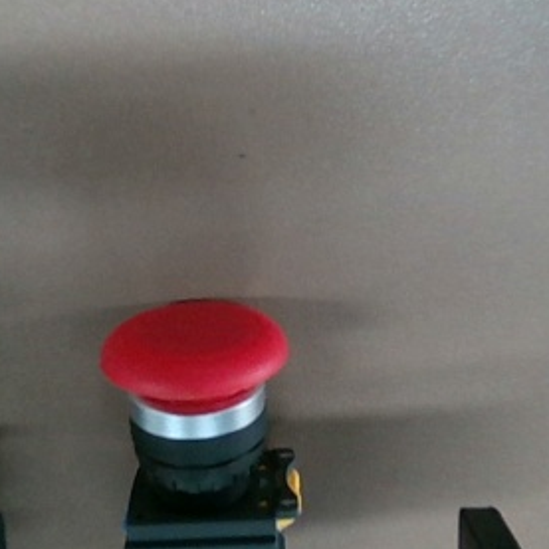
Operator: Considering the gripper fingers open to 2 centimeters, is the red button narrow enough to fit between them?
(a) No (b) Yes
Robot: a
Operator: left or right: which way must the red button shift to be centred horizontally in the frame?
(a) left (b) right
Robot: b
